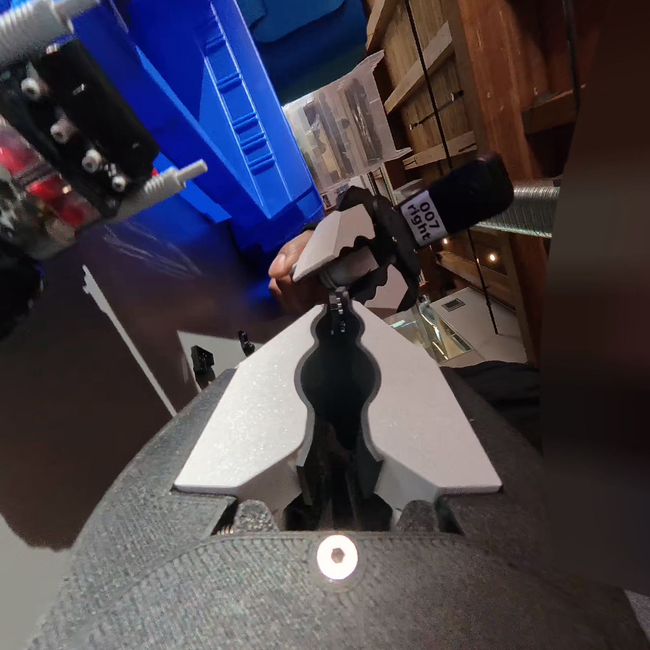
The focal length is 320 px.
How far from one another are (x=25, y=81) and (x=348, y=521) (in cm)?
31.2

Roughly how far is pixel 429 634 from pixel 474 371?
0.431 m

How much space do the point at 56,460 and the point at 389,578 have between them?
100 millimetres

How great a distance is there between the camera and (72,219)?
0.096 metres

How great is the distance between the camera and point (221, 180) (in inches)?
9.52

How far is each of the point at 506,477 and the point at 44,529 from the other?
0.375 ft

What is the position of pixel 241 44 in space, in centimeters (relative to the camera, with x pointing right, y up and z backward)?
(-8.2, 27.9, -34.1)

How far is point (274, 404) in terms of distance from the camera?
83 millimetres

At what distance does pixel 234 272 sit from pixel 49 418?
23.3 cm

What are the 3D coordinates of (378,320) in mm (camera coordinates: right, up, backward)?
(20, 1, -116)

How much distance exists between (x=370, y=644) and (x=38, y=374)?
0.379 feet

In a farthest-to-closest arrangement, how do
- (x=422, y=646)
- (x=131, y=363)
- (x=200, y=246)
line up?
(x=200, y=246) → (x=131, y=363) → (x=422, y=646)

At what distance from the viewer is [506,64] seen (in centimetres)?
317.4

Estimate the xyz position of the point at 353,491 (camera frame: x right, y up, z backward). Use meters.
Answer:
(0.029, -0.158, -0.297)

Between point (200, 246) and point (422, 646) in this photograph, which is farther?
point (200, 246)

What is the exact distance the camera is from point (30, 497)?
0.086 meters

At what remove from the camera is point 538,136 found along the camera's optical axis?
3.384 metres

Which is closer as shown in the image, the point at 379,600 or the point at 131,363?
the point at 379,600

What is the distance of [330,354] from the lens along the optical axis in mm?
292

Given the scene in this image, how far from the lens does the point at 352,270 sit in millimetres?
259

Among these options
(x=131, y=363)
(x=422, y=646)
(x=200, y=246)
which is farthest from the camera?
(x=200, y=246)

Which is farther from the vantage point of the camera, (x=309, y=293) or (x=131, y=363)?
(x=309, y=293)

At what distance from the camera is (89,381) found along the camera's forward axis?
4.61 inches
